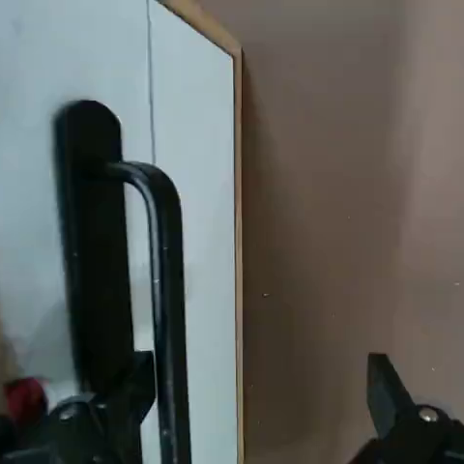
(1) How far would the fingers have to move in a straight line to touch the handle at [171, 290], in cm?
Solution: 5.6
